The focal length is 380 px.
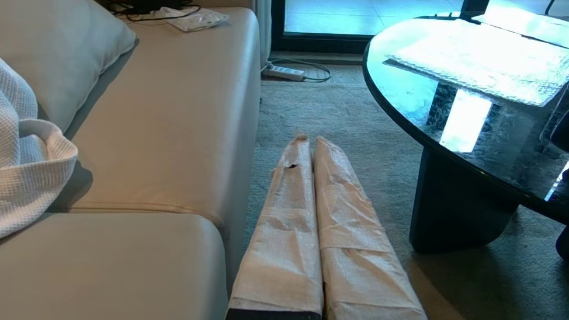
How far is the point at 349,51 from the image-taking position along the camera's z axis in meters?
1.960

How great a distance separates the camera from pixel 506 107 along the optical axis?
0.654 meters

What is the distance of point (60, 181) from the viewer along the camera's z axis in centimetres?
44.4

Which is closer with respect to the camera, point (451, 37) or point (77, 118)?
point (77, 118)

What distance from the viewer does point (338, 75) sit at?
176.7 cm

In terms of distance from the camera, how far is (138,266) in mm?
378

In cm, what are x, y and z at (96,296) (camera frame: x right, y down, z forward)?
(-17.7, 12.8, 34.3)

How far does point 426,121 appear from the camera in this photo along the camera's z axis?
2.005 feet

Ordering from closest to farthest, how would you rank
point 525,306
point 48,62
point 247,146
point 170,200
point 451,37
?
point 170,200, point 48,62, point 247,146, point 525,306, point 451,37

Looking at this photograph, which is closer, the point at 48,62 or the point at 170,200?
the point at 170,200

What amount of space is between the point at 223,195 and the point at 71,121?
270 millimetres

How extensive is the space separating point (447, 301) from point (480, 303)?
7.3cm

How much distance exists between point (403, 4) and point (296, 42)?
636 mm

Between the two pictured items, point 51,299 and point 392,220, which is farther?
point 392,220

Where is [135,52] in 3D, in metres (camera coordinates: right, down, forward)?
(-0.303, -0.218, 0.762)

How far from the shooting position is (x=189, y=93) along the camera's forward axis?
25.78 inches

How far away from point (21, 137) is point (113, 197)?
127mm

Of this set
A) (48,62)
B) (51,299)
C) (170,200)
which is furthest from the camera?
(48,62)

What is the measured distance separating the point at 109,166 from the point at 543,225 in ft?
3.574

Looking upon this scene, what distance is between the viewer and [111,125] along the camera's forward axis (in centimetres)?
56.7

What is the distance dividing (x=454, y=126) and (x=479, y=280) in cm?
47.8

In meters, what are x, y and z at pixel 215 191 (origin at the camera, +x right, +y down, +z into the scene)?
(-0.091, 0.043, 0.494)

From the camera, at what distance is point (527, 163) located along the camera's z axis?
0.530 meters
